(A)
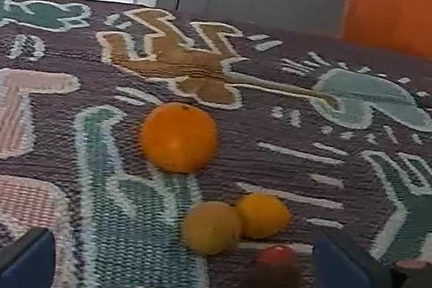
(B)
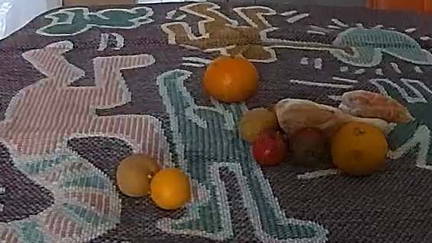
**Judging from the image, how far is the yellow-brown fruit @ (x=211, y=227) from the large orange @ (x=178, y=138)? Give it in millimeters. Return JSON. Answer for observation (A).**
{"estimate_mm": 65}

